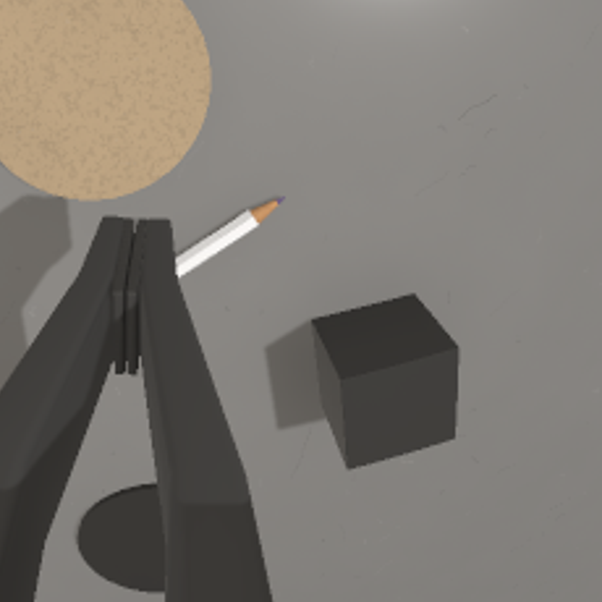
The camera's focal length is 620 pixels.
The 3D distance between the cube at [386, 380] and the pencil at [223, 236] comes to 8.5 cm.
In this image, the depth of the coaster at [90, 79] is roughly 20.4 cm.
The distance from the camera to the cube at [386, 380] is 23.9 cm.
